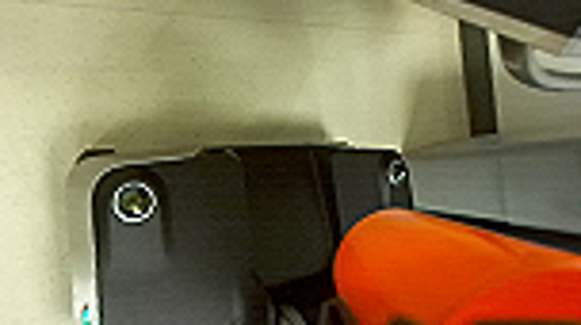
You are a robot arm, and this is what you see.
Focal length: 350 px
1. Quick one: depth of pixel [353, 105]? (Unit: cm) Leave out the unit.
108.7
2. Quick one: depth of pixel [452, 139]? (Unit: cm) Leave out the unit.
134.2
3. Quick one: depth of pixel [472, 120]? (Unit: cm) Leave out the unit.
143.4
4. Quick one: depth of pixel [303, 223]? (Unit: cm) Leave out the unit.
65.5
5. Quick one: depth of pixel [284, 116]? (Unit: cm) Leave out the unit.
94.8
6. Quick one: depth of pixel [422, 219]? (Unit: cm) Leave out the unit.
16.7
